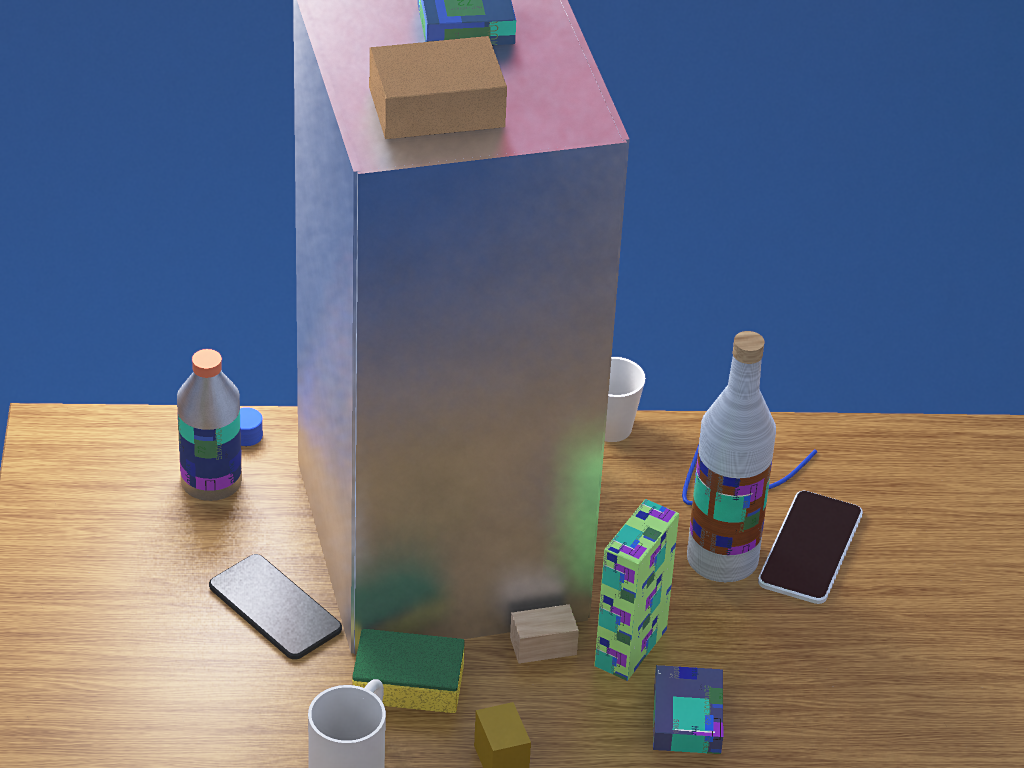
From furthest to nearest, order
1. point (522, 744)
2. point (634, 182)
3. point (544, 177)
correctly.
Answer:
1. point (634, 182)
2. point (522, 744)
3. point (544, 177)

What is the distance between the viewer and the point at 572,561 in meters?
3.013

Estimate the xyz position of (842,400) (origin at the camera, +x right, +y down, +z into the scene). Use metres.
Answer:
(0.479, 0.024, 4.342)

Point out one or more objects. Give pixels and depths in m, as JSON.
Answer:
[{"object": "bottle", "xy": [209, 430], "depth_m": 3.118}, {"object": "block", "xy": [501, 738], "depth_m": 2.883}]

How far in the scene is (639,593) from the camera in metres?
2.942

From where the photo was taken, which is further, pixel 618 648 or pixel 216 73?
pixel 216 73

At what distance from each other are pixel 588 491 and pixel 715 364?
4.795 ft

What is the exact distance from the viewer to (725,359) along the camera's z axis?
4.399 metres

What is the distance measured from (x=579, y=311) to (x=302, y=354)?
412 mm

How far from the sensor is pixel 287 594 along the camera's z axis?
3.076 m

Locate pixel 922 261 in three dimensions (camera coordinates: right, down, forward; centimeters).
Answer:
(62.9, -18.8, 458.7)

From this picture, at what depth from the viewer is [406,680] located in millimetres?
2953

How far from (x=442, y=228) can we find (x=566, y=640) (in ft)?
1.759

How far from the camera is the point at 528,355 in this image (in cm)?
281.0

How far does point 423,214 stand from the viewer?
2666 mm

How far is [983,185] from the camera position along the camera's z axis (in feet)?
15.534

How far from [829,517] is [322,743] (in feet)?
2.149
